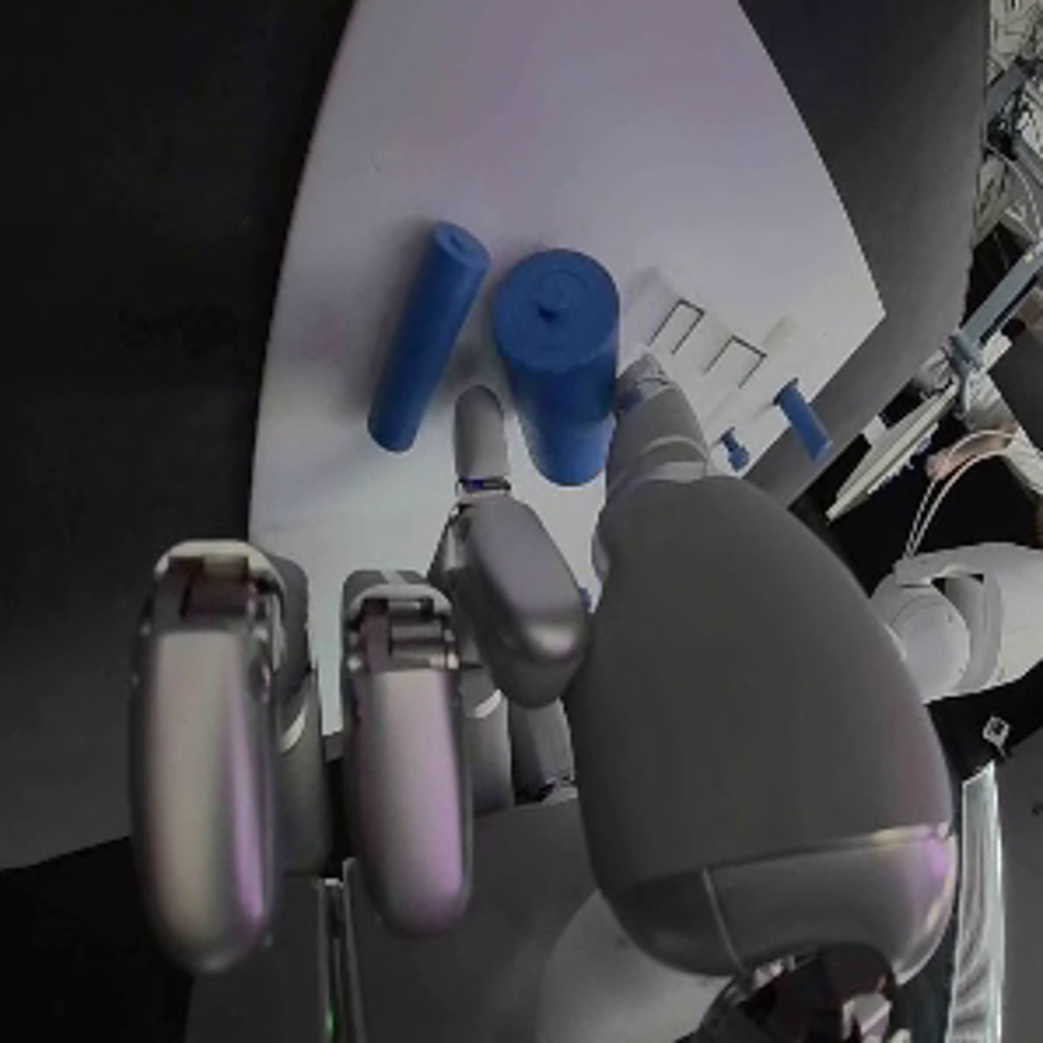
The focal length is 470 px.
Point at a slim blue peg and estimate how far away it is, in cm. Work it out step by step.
Position in the image: (425, 330)
Endpoints: (385, 449), (466, 232)
Size in the image = √((466 - 385)² + (449 - 232)²) = 232 px
True size ≈ 5.1 cm
Depth = focal length · true size / size in the image = 470 · 5.1 / 232 = 10.3 cm
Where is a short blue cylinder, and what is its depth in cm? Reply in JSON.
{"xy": [565, 362], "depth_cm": 11.0}
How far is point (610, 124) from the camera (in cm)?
10.1
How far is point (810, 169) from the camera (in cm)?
15.3
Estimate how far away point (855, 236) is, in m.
0.210
